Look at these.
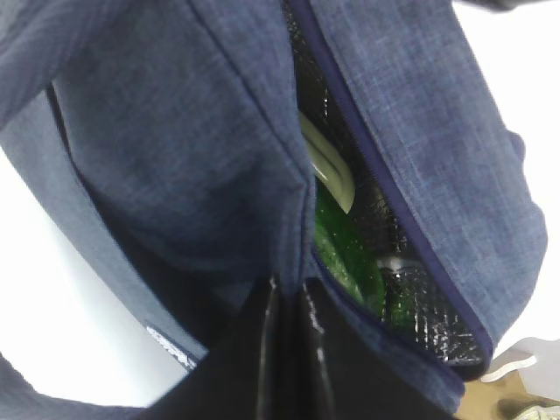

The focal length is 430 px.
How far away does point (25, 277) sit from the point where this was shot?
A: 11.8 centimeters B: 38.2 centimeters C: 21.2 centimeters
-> C
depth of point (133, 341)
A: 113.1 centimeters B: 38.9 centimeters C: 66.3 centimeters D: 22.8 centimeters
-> D
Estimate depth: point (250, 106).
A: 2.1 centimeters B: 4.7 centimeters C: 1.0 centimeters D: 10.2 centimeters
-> D
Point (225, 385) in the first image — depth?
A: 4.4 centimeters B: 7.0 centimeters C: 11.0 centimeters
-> B
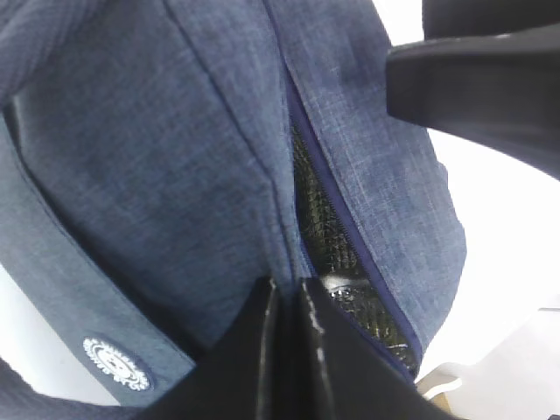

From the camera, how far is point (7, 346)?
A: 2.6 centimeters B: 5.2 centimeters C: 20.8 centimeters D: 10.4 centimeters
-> C
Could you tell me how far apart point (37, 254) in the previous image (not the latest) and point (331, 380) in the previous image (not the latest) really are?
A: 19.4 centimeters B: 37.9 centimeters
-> A
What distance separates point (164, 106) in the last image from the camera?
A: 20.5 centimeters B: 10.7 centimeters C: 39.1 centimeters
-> B
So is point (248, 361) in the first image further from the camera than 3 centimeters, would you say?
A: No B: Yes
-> B
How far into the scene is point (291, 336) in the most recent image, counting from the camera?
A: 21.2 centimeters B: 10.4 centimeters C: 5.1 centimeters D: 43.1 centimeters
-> B
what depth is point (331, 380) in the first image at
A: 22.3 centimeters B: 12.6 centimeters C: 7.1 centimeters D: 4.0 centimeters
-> C
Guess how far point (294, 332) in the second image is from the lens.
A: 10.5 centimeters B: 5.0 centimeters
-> A
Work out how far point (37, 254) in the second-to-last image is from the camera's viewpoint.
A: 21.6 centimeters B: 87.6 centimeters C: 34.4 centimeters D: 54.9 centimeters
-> A
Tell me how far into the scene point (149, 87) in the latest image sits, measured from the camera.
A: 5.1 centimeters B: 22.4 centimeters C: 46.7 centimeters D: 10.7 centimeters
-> D
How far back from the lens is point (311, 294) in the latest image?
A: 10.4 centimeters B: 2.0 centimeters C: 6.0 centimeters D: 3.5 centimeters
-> A
